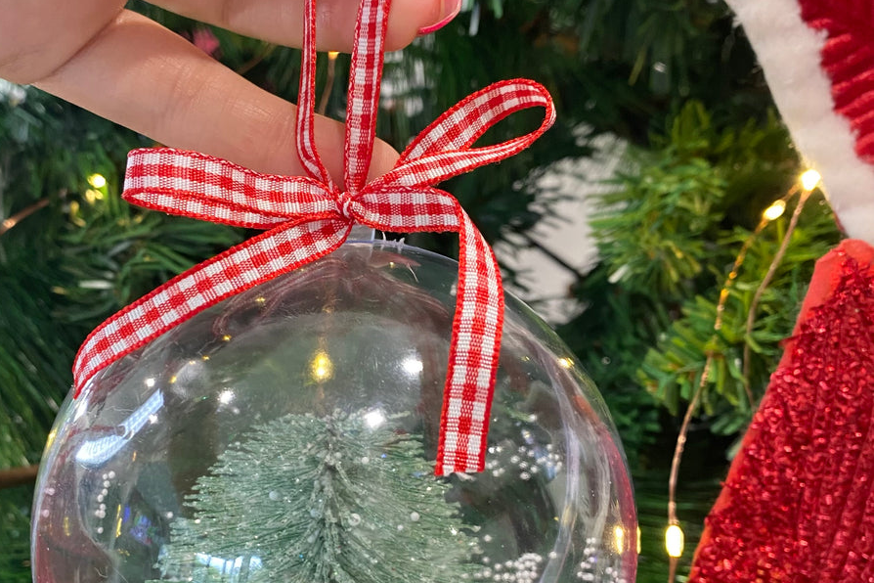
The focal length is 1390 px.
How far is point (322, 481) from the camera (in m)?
0.221
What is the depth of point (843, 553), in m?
0.260
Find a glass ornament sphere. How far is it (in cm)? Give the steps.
Location: (331, 557)
Opposite edges: (32, 565), (633, 545)
Span in the image = sqrt((633 - 32)^2 + (565 - 545)^2) = 601 px
Physical span ≈ 10.0 cm
Depth = focal length * physical span / span in the image = 1390 * 10.0 / 601 = 23.1 cm
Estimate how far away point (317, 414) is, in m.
0.225
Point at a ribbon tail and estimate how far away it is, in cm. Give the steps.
Location: (206, 289)
Opposite edges: (76, 359), (339, 218)
Span in the image = sqrt((339 - 76)^2 + (359 - 218)^2) = 298 px
Physical span ≈ 5.0 cm
Depth = focal length * physical span / span in the image = 1390 * 5.0 / 298 = 23.3 cm
